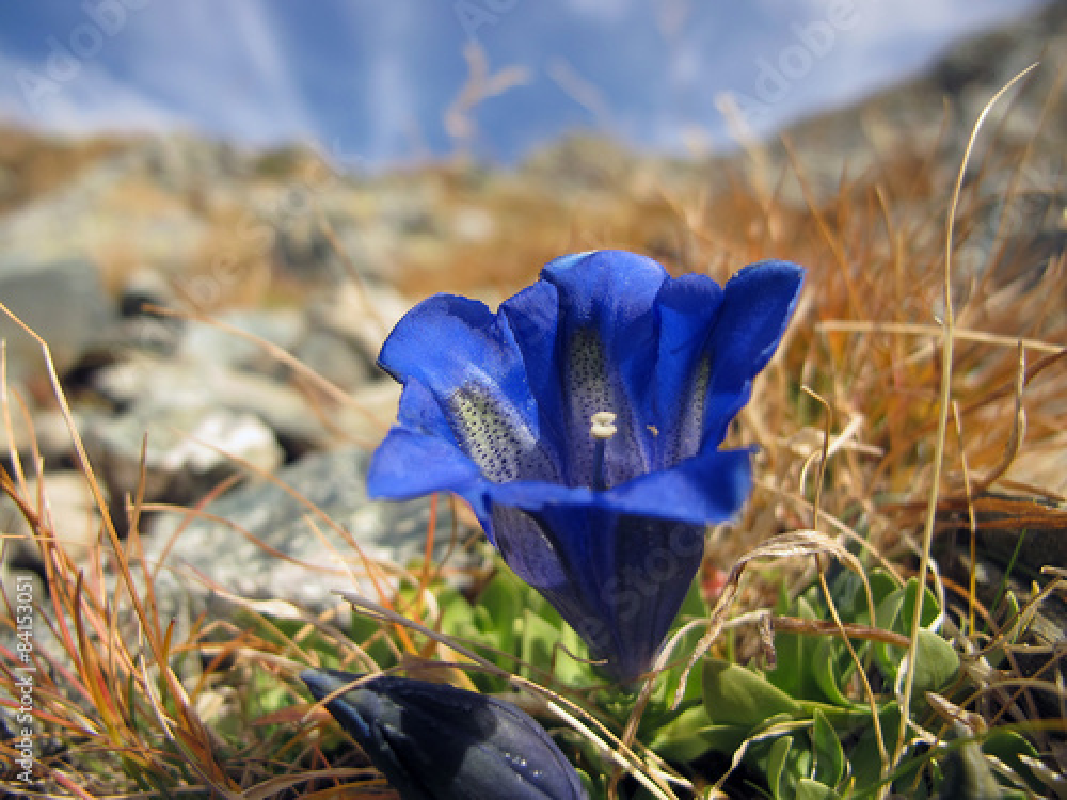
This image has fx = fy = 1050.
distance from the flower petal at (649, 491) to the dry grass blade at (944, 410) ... 42 mm
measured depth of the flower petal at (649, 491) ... 105 mm
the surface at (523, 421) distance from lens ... 142 mm
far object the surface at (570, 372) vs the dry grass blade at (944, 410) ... the surface at (570, 372)
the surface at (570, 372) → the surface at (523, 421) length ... 9 mm
